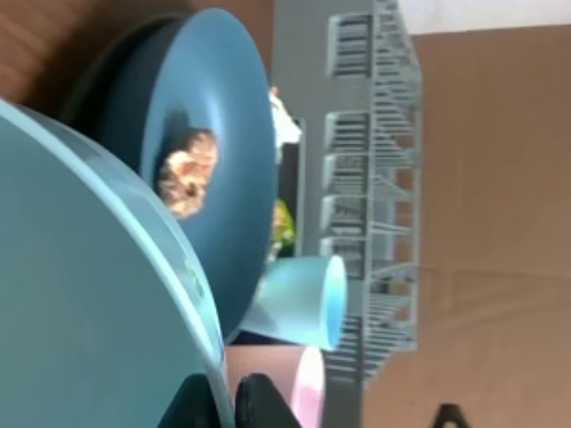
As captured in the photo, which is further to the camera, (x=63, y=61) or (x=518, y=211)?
(x=518, y=211)

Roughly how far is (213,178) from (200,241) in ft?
0.154

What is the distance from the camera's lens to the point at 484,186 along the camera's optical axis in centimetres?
107.3

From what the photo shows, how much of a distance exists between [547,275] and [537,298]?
0.040 meters

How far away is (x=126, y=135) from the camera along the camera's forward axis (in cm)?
27.9

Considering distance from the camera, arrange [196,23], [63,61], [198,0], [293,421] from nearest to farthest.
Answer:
1. [293,421]
2. [63,61]
3. [196,23]
4. [198,0]

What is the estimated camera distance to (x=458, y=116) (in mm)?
1096

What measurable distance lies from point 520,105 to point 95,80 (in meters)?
0.928

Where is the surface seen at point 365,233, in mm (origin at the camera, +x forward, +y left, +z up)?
(584, -72, -18)

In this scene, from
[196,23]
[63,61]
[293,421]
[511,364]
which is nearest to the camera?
[293,421]

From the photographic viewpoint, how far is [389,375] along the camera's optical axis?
108.3 centimetres

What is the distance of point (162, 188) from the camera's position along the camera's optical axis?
371mm

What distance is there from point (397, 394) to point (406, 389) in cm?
1.9

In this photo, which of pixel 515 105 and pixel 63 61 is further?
pixel 515 105

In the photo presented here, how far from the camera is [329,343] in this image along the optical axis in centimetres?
49.0

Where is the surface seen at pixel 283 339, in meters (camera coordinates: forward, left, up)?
(0.508, 0.003, -0.102)

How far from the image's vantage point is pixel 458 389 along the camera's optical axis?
1.054 metres

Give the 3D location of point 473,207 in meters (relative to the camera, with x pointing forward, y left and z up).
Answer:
(1.074, -0.313, 0.013)

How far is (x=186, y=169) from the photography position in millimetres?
385

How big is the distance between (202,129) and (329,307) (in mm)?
187

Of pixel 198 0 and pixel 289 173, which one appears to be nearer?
pixel 198 0

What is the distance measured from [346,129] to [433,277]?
0.559 m

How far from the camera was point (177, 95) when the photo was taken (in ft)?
1.291
